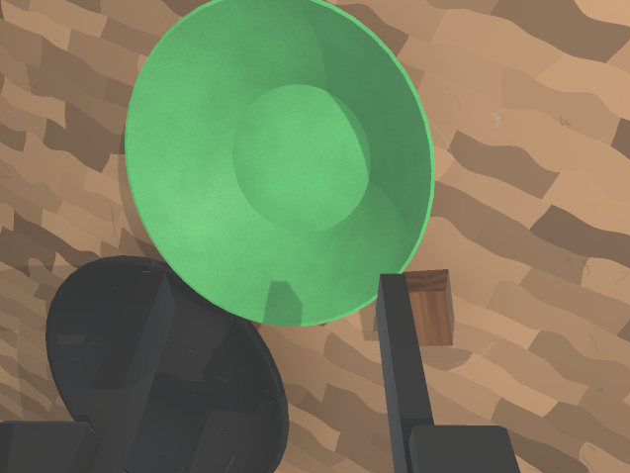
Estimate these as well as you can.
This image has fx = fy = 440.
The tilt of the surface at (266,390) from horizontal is 35 deg.
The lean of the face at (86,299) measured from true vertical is 44 deg.
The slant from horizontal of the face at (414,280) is 90 deg.
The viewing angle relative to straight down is 26 deg.
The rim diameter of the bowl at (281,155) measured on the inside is 5.2 inches.
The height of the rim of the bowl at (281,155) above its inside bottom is 1.6 inches.
